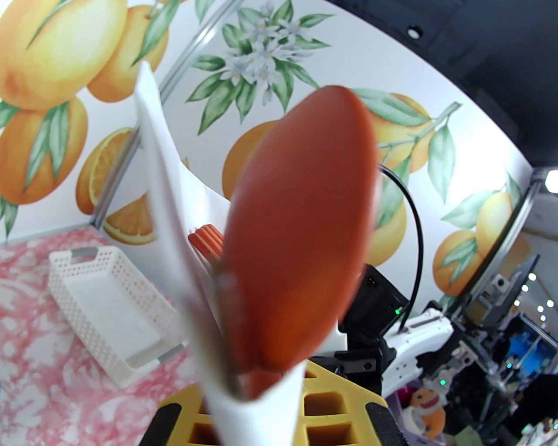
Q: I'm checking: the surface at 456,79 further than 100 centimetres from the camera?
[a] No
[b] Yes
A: b
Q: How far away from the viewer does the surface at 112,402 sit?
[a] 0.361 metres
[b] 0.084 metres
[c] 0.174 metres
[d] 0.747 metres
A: a
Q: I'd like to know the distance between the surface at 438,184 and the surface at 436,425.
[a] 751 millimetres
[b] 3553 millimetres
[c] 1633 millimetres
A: a
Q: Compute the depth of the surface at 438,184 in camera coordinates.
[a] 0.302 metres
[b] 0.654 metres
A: b
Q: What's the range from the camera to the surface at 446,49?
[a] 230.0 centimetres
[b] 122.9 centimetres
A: a
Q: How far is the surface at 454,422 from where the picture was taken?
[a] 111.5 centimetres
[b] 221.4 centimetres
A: b
